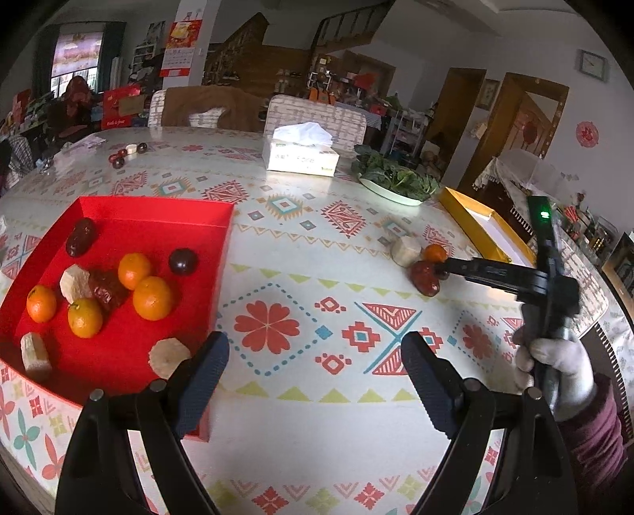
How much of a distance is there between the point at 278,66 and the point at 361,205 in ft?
12.447

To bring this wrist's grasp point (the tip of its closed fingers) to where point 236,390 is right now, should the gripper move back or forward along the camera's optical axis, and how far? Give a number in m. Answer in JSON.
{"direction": "forward", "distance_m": 0.019}

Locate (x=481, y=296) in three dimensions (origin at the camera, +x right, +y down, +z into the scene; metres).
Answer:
(0.253, 0.045, 0.309)

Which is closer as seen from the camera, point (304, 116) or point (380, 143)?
point (304, 116)

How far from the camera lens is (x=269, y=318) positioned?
7.98 inches

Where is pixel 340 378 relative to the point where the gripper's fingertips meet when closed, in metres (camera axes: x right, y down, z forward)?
(0.020, 0.052, 0.046)

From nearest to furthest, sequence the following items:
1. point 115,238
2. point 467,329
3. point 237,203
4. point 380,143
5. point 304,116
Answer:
point 115,238, point 467,329, point 237,203, point 304,116, point 380,143

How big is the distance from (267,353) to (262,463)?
85 millimetres

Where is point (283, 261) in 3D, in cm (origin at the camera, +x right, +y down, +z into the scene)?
(-3.5, -0.6, 25.9)

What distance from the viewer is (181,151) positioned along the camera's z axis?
436 mm

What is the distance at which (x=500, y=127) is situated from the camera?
5.998 feet

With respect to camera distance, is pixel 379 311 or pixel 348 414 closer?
pixel 348 414

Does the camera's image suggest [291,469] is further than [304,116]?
No

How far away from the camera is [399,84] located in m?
3.429

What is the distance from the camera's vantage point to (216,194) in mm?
329

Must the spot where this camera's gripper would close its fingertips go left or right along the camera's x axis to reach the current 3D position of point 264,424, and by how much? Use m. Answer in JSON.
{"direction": "left", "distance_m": 0.034}

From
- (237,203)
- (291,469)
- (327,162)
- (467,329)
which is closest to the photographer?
(291,469)

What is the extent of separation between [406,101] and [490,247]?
469.3 centimetres

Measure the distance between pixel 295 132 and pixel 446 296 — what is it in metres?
0.395

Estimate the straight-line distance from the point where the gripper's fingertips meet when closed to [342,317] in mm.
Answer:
97

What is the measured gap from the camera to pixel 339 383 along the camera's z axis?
173 millimetres

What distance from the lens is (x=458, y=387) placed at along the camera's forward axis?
0.216ft

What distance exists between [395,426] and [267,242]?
22.9cm

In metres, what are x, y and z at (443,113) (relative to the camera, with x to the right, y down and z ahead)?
(1.970, -2.367, 2.807)

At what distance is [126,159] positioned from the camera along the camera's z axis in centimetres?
36.9

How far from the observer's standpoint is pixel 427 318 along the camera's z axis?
0.248 m

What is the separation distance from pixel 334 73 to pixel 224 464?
3406mm
